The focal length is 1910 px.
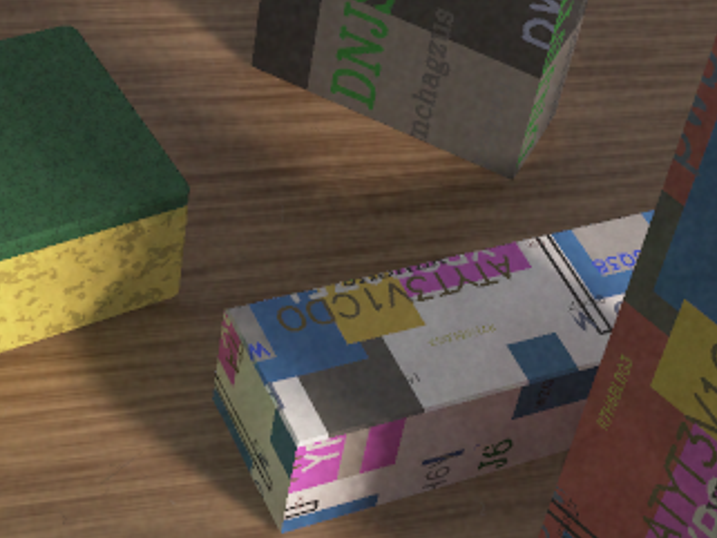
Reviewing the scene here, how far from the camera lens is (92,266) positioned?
486 mm

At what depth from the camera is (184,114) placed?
0.565 metres

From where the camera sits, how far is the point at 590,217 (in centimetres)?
56.0

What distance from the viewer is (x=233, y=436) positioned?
482 millimetres

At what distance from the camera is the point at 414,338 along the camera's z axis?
18.44 inches

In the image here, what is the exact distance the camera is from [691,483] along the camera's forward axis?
38.3cm

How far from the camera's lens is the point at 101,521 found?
462mm
